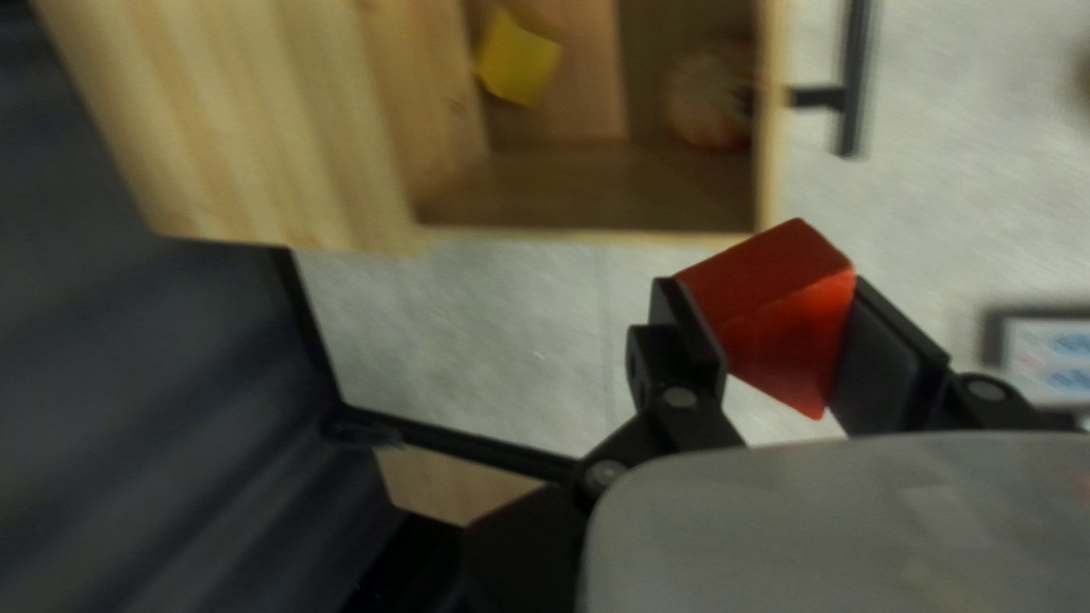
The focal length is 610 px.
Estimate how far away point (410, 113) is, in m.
0.318
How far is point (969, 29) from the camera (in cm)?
29.5
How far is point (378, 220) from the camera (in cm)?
29.7
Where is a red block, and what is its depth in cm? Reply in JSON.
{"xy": [770, 288], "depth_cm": 13.8}
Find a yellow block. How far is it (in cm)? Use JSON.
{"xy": [516, 54], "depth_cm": 36.2}
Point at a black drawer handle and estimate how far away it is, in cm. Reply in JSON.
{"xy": [838, 96], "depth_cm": 26.2}
